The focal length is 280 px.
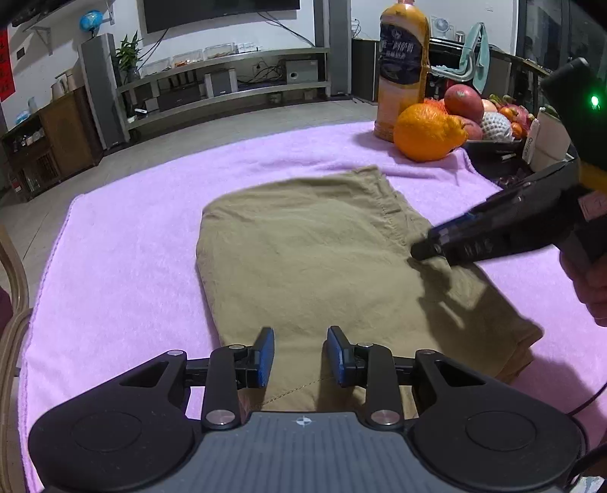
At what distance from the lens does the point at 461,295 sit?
173 millimetres

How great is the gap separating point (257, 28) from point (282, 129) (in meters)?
1.121

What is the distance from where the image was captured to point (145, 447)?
0.046 meters

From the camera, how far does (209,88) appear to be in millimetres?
1702

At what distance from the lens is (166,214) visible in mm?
320

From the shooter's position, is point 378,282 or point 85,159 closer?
point 378,282

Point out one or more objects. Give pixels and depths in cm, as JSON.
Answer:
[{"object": "compact khaki cotton garment", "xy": [304, 258], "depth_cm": 18.7}]

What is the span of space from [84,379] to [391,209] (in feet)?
0.975

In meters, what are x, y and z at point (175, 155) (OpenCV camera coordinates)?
(-0.768, -0.668, 1.463)

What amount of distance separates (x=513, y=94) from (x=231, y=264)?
2645mm

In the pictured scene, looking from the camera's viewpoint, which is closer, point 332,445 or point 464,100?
point 332,445

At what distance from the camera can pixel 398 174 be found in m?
0.357

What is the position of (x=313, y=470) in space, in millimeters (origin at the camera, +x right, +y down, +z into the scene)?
(2, 41, 47)

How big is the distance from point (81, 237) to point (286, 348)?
1.166 feet

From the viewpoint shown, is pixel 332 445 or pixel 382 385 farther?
pixel 382 385

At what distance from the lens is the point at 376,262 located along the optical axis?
0.188 meters

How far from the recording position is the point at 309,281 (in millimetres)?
173

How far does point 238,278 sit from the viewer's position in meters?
0.183
